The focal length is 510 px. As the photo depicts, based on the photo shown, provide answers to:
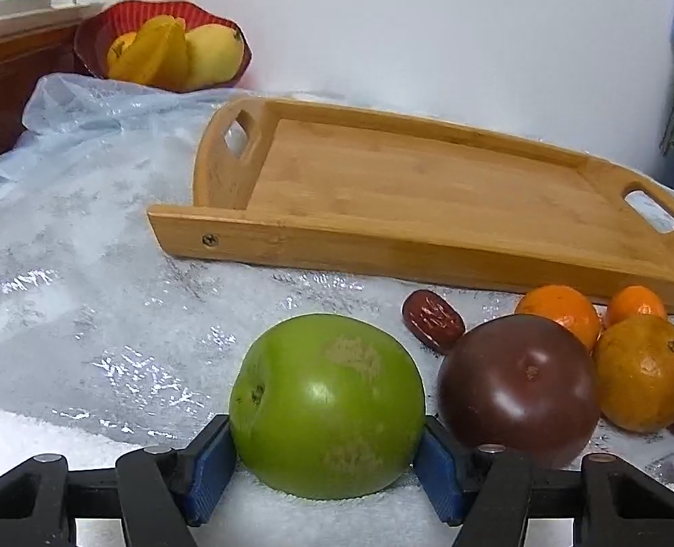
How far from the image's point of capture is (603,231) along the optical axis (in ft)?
1.123

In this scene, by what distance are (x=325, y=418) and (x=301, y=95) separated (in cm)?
58.9

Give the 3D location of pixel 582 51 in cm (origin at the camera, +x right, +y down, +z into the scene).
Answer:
(39.4, -36.2, 69.2)

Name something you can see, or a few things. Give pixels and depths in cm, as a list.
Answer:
- bamboo tray (399, 196): 33.1 cm
- green apple (327, 406): 12.9 cm
- dark purple fruit (521, 389): 16.0 cm
- cloth-covered table (73, 311): 20.8 cm

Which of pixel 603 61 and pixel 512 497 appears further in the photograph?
pixel 603 61

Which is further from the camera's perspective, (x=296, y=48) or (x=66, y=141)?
(x=296, y=48)

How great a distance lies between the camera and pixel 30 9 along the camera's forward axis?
43.3 cm

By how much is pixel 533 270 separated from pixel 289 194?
152mm

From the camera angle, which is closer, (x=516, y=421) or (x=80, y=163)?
(x=516, y=421)

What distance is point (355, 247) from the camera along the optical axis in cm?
24.3

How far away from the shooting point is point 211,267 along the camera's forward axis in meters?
0.246

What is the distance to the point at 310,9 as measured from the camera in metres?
0.667

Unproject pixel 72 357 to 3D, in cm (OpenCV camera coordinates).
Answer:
(-10.8, 3.3, 18.6)

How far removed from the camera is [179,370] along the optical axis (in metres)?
0.189

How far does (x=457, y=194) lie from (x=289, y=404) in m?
0.258

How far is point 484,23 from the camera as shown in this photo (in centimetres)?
67.8

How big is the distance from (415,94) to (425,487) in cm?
70.0

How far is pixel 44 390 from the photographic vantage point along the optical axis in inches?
6.65
